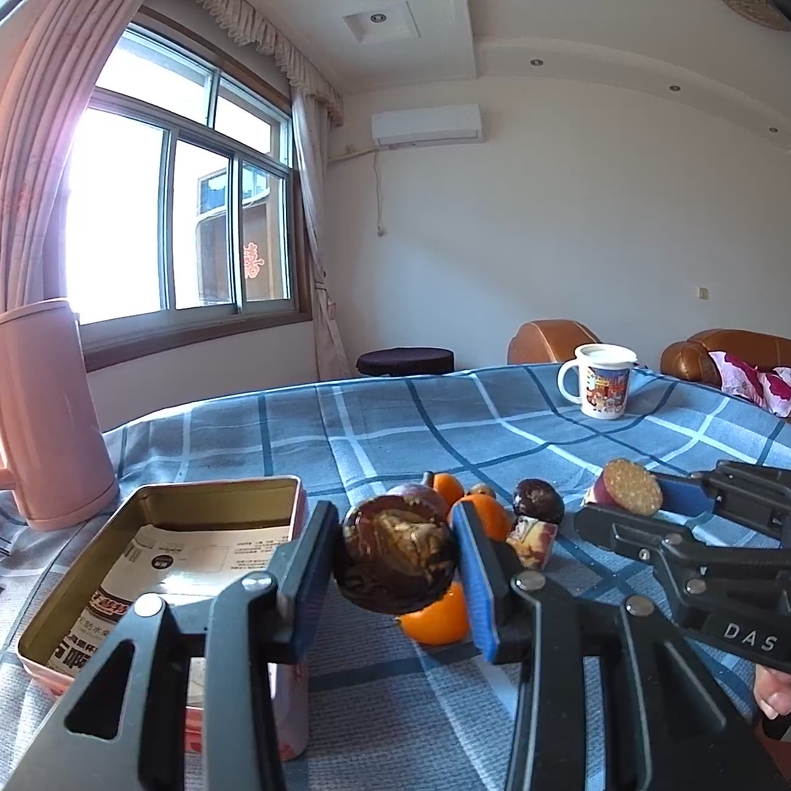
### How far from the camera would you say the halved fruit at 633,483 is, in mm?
141

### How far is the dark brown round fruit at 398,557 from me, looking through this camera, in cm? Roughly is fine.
10

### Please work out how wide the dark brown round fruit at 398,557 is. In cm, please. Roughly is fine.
3

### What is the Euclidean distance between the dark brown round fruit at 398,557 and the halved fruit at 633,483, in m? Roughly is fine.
0.12

